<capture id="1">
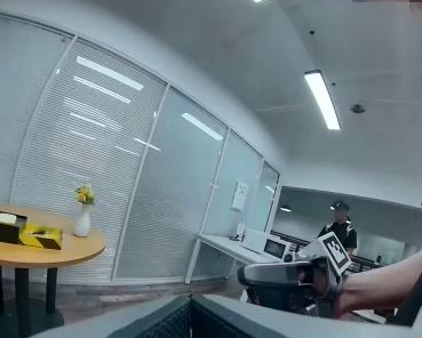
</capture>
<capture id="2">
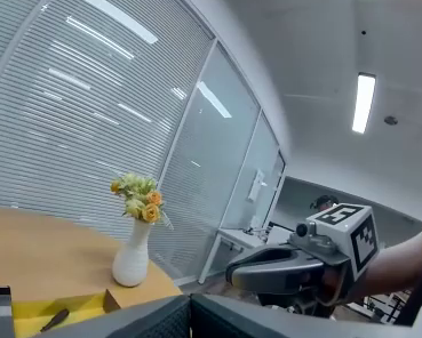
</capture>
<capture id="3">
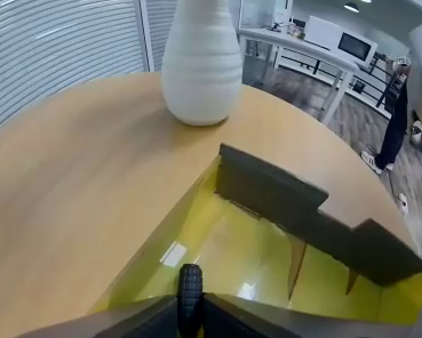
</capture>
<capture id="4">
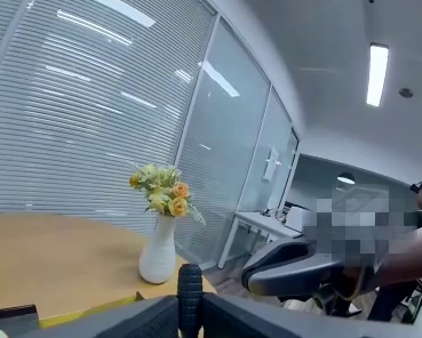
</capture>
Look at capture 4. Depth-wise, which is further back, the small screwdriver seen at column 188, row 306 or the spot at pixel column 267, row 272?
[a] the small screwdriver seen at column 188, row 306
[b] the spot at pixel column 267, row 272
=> b
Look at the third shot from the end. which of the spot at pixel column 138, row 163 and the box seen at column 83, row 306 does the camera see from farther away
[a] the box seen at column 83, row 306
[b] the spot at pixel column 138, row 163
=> b
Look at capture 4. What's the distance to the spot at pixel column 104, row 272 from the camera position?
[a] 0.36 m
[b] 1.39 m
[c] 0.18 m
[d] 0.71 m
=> a
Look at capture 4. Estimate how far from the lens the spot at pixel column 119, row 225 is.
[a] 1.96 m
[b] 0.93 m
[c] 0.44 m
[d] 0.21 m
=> b
